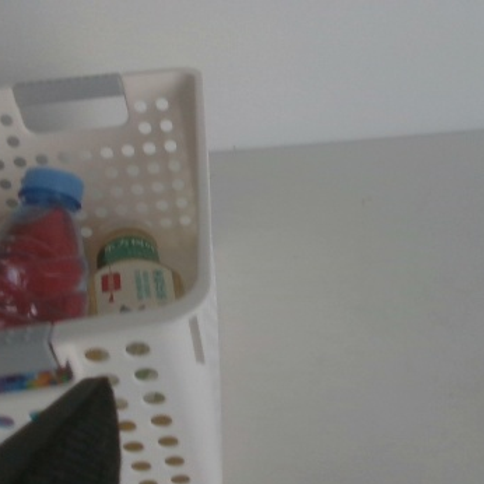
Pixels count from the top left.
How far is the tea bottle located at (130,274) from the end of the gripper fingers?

28.3 centimeters

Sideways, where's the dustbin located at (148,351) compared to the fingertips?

left: 5.9 centimeters

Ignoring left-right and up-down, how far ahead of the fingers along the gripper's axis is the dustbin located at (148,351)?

10.9 centimeters

